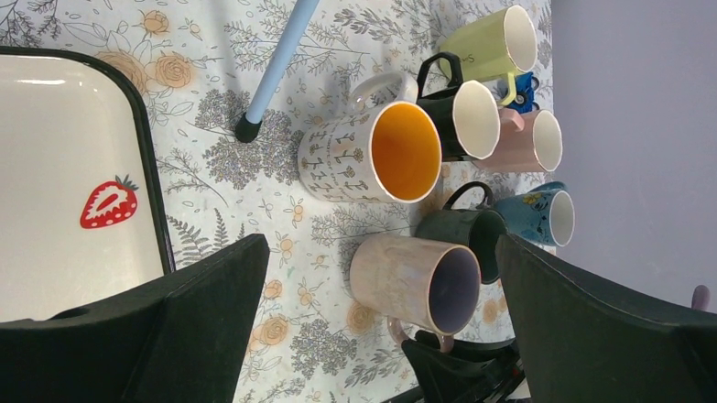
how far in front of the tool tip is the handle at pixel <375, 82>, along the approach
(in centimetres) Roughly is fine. about 25 centimetres
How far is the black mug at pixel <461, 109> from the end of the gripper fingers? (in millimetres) about 284 millimetres
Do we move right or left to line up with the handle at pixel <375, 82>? left
